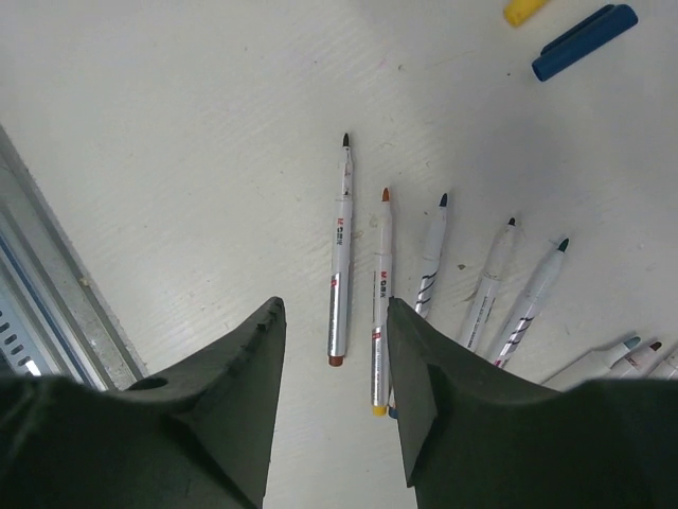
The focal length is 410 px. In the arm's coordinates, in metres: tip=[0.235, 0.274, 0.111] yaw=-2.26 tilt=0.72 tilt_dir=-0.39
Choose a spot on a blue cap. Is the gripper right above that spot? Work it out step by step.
Blue cap: pixel (612, 20)
Spot straight below the gripper: (377, 260)
Offset right in the image ~ 0.102 m
Offset up in the image ~ 0.112 m
Image right, in the arm's axes = (cos(yaw), sin(yaw)) = (cos(-2.26), sin(-2.26)) = (-0.636, -0.772)
Image up, in the arm's axes = (-sin(yaw), cos(yaw)) = (0.772, -0.636)
Move = offset right * image right + offset up * image up = 0.102 * (-0.636, -0.772) + 0.112 * (0.772, -0.636) = (0.022, -0.150) m
Target = tip + move = (0.235, 0.274) + (0.022, -0.150) = (0.257, 0.124) m
Distance to move = sqrt(0.022**2 + (-0.150)**2) = 0.152 m
Lined up (within 0.02 m)? 0.152 >= 0.02, so no
